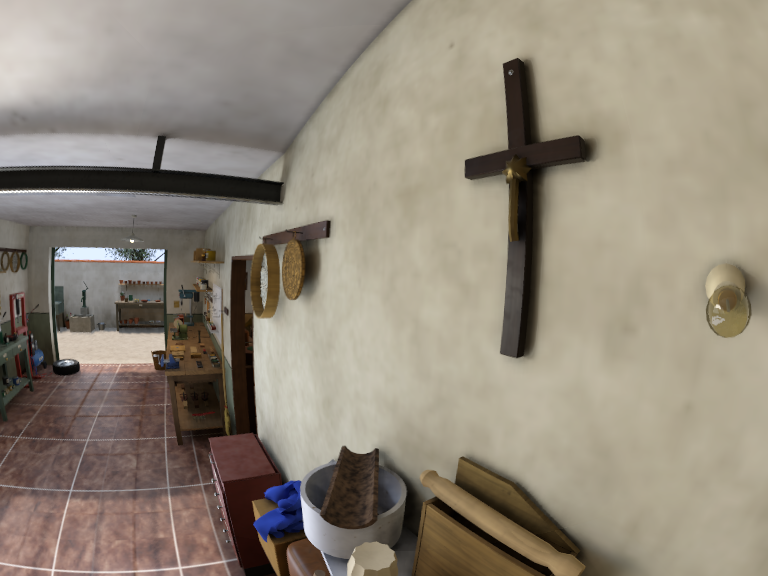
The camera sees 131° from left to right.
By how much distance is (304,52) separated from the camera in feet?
3.090

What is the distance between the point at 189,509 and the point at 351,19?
325.5cm

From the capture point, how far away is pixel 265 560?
1.522 meters

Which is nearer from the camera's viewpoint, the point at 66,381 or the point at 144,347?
the point at 66,381

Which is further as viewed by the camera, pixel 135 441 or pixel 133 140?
pixel 135 441

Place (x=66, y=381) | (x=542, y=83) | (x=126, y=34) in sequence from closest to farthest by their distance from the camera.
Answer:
(x=542, y=83) < (x=126, y=34) < (x=66, y=381)

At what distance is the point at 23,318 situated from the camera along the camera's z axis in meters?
3.122

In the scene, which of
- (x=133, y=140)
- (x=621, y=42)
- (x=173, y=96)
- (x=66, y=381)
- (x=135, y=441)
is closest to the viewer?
(x=621, y=42)

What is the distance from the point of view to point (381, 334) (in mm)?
863

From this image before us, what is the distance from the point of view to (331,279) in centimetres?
110.4

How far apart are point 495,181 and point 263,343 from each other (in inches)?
64.72

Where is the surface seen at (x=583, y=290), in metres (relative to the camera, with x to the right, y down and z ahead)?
(0.296, 0.004, 0.436)

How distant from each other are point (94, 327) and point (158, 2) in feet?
33.143

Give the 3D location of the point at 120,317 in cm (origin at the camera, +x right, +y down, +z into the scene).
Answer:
(-762.9, 85.4, 758.7)

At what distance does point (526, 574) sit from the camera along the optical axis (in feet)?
1.149

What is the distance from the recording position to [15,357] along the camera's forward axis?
2.763 meters

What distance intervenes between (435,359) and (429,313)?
0.100 meters

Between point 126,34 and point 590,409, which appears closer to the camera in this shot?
point 590,409

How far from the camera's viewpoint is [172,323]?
5132 mm

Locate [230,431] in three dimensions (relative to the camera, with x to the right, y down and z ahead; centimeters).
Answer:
(-157.3, 147.0, 297.1)

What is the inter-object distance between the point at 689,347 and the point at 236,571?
8.345 ft

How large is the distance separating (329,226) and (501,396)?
31.30 inches

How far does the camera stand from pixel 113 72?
753mm
